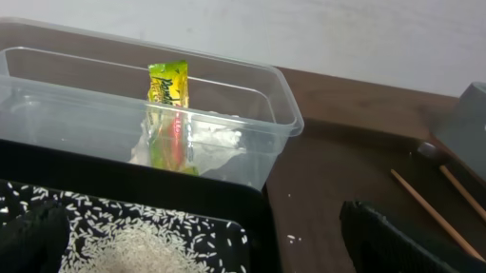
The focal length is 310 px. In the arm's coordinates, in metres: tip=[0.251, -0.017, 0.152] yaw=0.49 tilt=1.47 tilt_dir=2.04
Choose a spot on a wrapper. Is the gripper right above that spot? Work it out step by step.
Wrapper: at (167, 114)
Spot straight below the gripper: below the picture
Error right in the picture ≈ -0.015 m
Error up in the picture ≈ 0.143 m
Picture right, in the arm's axes = (cos(yaw), sin(yaw)) = (cos(0.49), sin(0.49)) = (0.882, 0.471)
Picture up, in the arm's axes = (-sin(yaw), cos(yaw)) = (-0.471, 0.882)
Move = error right * picture right + error up * picture up = -0.015 * (0.882, 0.471) + 0.143 * (-0.471, 0.882) = (-0.081, 0.119) m
Goal = tip + move = (0.251, -0.017) + (-0.081, 0.119) = (0.170, 0.102) m
Length of the move = sqrt((-0.081)^2 + 0.119^2) = 0.144 m
Lined up (within 0.02 m)? 0.144 >= 0.02, so no
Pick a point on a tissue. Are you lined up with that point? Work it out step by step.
Tissue: at (218, 133)
Spot straight below the gripper: below the picture
Error right in the picture ≈ 0.028 m
Error up in the picture ≈ 0.142 m
Picture right, in the arm's axes = (cos(yaw), sin(yaw)) = (cos(0.49), sin(0.49)) = (0.882, 0.471)
Picture up, in the arm's axes = (-sin(yaw), cos(yaw)) = (-0.471, 0.882)
Move = error right * picture right + error up * picture up = 0.028 * (0.882, 0.471) + 0.142 * (-0.471, 0.882) = (-0.042, 0.138) m
Goal = tip + move = (0.251, -0.017) + (-0.042, 0.138) = (0.209, 0.121) m
Length of the move = sqrt((-0.042)^2 + 0.138^2) = 0.144 m
Lined up (within 0.02 m)? 0.144 >= 0.02, so no
